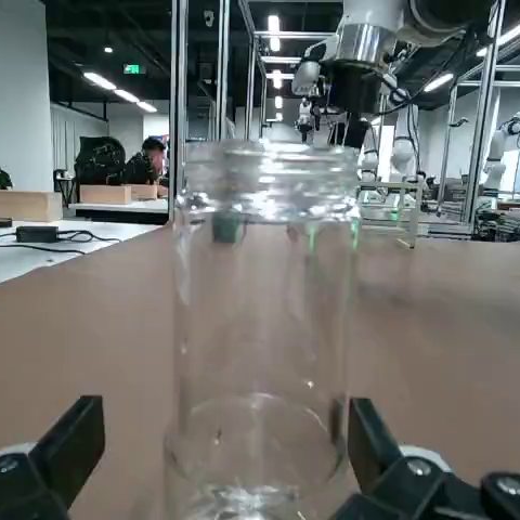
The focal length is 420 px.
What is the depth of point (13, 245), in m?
0.881
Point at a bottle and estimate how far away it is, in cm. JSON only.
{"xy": [267, 219], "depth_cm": 10.5}
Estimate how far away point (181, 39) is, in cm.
127.1
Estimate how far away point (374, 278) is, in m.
0.686
